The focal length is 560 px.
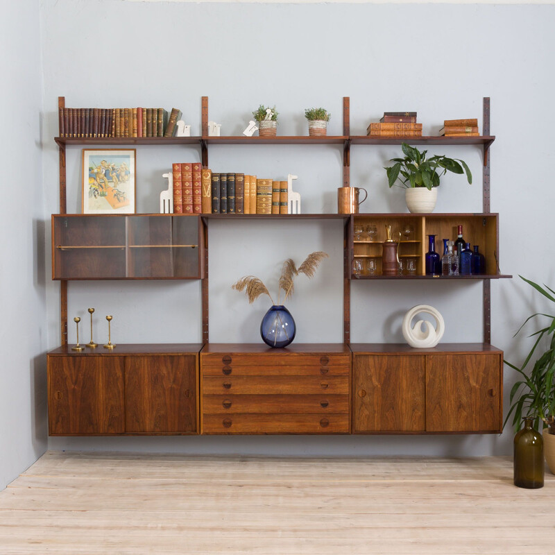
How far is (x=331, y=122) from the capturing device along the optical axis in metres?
3.74

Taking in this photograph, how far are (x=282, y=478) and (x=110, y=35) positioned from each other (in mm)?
3035

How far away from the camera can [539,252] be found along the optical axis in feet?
12.4

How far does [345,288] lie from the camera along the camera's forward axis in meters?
3.78

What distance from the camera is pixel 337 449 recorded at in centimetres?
376

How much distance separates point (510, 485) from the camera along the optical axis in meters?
3.19

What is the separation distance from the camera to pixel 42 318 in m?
3.72

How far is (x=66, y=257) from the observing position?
352 cm

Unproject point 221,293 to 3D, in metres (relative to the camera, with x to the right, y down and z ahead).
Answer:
(-0.38, 0.11, 3.79)

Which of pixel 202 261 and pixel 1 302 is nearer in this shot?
pixel 1 302

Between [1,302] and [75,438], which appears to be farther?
[75,438]

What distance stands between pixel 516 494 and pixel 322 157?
7.63ft

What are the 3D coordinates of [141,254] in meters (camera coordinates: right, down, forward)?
(-0.85, -0.14, 3.52)

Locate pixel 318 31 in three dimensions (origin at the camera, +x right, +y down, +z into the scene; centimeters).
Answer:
(27, -163, 373)

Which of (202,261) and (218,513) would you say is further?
(202,261)

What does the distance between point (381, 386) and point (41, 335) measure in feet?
7.25

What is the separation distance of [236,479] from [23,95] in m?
2.65

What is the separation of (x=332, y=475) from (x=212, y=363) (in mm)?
979

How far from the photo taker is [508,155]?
376 centimetres

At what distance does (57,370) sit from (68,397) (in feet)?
0.59

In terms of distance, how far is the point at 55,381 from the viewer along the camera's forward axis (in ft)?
11.2
